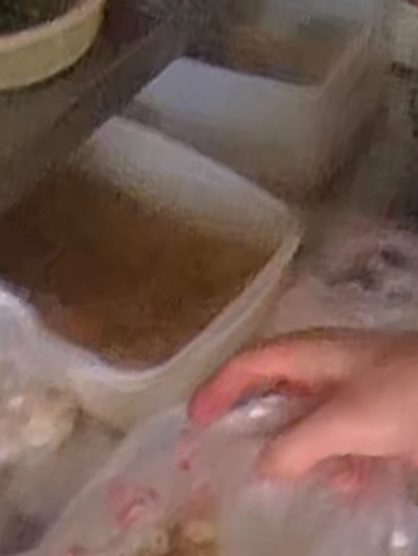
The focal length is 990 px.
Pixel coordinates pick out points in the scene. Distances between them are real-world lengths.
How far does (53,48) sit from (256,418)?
340 mm

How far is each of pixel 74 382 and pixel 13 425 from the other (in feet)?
0.208

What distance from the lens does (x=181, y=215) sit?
919mm

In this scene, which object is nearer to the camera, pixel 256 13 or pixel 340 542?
pixel 340 542

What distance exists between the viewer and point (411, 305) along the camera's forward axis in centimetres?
78.1

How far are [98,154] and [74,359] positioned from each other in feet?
0.822

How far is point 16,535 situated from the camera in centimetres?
82.1

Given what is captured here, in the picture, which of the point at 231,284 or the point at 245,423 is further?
the point at 231,284

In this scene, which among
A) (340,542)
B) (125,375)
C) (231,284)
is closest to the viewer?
(340,542)

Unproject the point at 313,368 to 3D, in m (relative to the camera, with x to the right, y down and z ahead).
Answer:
(0.047, 0.041, 0.445)

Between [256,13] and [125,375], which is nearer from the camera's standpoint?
[125,375]

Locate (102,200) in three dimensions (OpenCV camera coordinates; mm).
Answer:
(-100, -73, 925)

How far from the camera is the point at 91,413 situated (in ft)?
2.598

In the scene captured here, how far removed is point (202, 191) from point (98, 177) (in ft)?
0.321

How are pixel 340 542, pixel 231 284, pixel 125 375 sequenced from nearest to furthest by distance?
pixel 340 542
pixel 125 375
pixel 231 284

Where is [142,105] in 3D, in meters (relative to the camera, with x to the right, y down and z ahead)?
(-0.060, -0.154, 0.888)

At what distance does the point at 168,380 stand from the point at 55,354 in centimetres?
8.8

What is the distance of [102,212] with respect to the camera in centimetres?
93.4

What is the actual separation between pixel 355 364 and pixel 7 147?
564 millimetres

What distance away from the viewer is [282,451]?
42.3cm

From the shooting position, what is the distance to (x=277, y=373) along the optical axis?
460mm

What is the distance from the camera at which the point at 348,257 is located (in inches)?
32.42

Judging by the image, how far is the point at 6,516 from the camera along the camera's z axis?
81.4 centimetres
